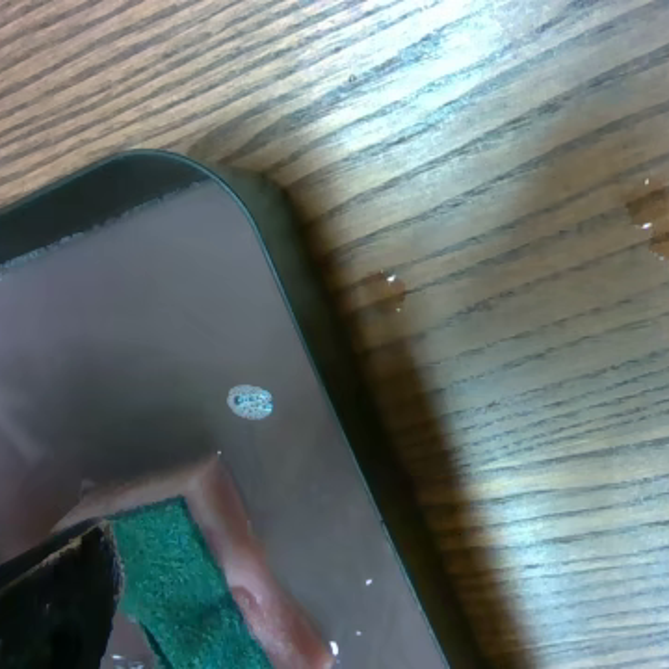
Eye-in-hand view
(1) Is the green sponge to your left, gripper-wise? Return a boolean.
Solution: True
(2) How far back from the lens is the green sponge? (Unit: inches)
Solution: About 8 inches
